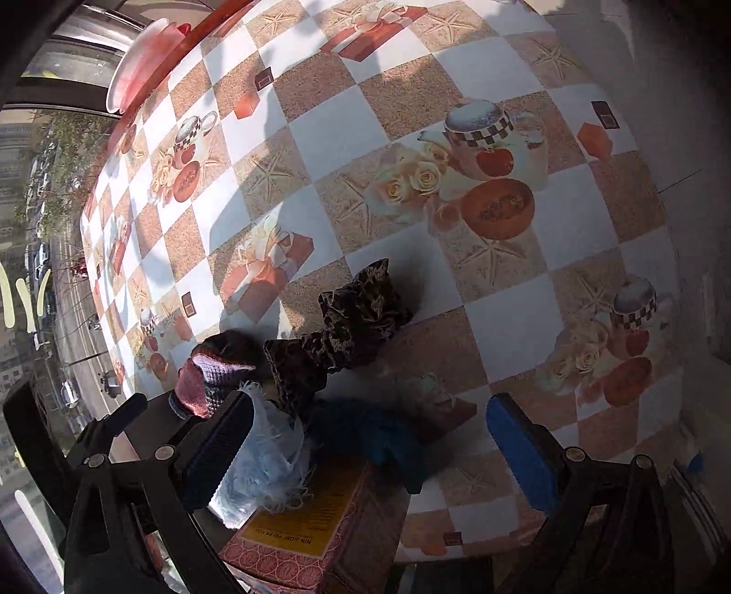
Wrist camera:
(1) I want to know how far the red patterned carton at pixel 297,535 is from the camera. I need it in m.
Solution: roughly 0.118 m
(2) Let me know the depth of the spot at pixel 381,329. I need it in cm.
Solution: roughly 16.4 cm
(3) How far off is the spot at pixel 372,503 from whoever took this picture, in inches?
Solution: roughly 5.9 in
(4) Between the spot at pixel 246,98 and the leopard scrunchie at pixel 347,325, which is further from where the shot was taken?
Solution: the spot at pixel 246,98
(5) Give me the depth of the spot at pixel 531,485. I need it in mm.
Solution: roughly 65 mm
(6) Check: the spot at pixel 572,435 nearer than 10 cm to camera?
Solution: no
